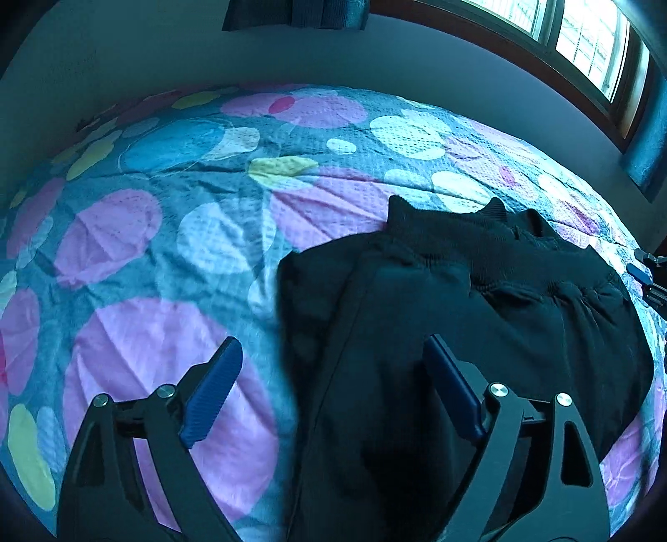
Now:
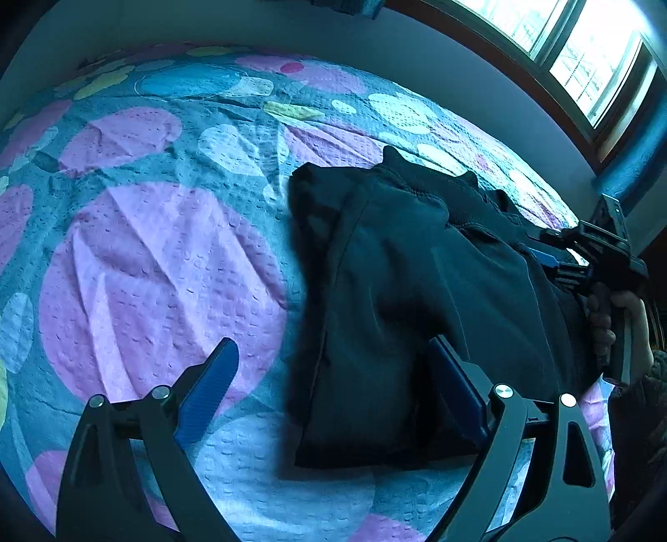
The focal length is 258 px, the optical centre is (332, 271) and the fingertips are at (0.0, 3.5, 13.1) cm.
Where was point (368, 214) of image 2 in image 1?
[365, 318]
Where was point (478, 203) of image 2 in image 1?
[507, 247]
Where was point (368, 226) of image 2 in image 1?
[365, 336]
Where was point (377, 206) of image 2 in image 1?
[377, 303]
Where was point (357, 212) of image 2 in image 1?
[352, 316]
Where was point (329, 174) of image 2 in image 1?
[320, 264]
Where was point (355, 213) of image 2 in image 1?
[349, 317]
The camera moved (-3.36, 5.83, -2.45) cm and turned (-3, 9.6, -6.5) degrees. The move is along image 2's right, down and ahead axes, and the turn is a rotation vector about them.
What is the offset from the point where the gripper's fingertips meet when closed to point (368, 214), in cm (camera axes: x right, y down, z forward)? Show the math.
In image 1: (365, 318)
Lens distortion: small
Without the rotation = (365, 318) rotated by (3, -9.6, 6.5) degrees = (317, 305)
Disparity in y = 305 − 214 = 91 px
Pixels from centre = 305 − 271 = 34 px
Depth = (focal length × move down − pixels from centre × move ahead) / disparity = (258 × 5.83 − 34 × (-2.45)) / 91 = (1504.14 − (-83.3)) / 91 = 1587.44 / 91 = 17.4 cm
Right of the camera = (x − centre x) × depth / focal length = (368 − 332) × 17.4 / 258 = 2.4 cm
Down from the camera = (y − centre y) × depth / focal length = (214 − 271) × 17.4 / 258 = -3.8 cm
From the fingertips = (right, down, depth) − fingertips = (2.4, -3.8, 17.4) − (0.0, 3.5, 13.1) = (2.4, -7.3, 4.3) cm
Would the fingertips close on that exact spot? no
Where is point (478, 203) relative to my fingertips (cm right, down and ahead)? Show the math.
In image 1: (507, 247)
Lens distortion: too large to triangulate
Depth by eye ≈ 24.5 cm
Right of the camera ≈ 16.1 cm
Down from the camera ≈ -7.5 cm
From the fingertips = (right, down, depth) − fingertips = (16.1, -7.5, 24.5) − (0.0, 3.5, 13.1) = (16.1, -11.0, 11.4) cm
Would the fingertips close on that exact spot? no
